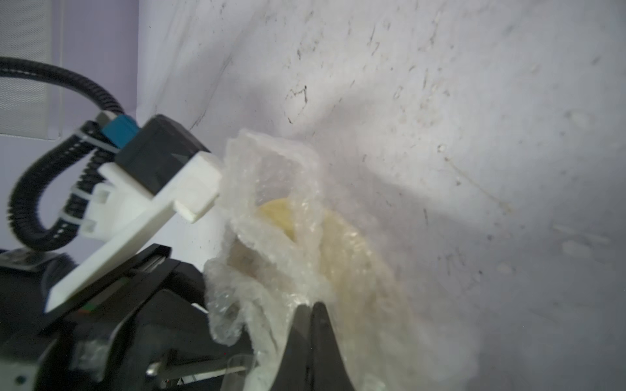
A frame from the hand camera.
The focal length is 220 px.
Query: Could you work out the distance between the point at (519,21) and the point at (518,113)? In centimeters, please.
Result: 2.9 cm.
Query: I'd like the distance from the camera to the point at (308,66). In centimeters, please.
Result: 13.8 cm.
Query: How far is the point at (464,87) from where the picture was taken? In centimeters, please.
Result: 8.3 cm.
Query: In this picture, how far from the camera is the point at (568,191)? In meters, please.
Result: 0.066 m.
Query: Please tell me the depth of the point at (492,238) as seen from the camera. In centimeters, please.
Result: 7.8 cm.
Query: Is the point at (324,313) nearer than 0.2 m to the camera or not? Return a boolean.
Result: True
